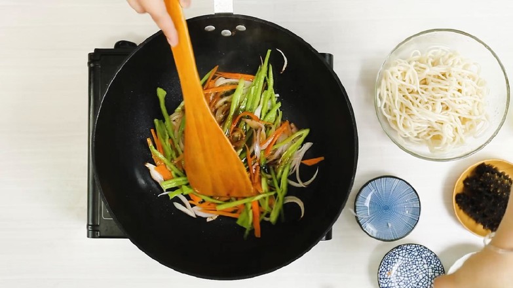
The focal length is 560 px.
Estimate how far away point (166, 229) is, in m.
0.731
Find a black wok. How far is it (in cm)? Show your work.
Pixel: (223, 234)
Edges: (109, 209), (341, 87)
Span in pixels = sqrt((341 - 109)**2 + (209 - 87)**2) = 262 px
Physical span ~ 33.3 cm
Distance from the camera = focal length * physical span / span in pixels = 560 * 33.3 / 262 = 71.2 cm
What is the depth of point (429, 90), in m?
0.708
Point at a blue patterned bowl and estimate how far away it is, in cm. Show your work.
Pixel: (387, 208)
Edges: (356, 196), (418, 220)
Span in pixels = sqrt((418 - 356)**2 + (220 - 196)**2) = 66 px
Physical span ~ 8.7 cm
Distance from the camera = focal length * physical span / span in pixels = 560 * 8.7 / 66 = 73.8 cm
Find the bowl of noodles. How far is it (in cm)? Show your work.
Pixel: (442, 94)
Edges: (377, 111), (506, 77)
Span in pixels = sqrt((506 - 377)**2 + (111 - 77)**2) = 133 px
Physical span ~ 17.0 cm
Distance from the camera = focal length * physical span / span in pixels = 560 * 17.0 / 133 = 71.6 cm
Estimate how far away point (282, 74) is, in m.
0.744
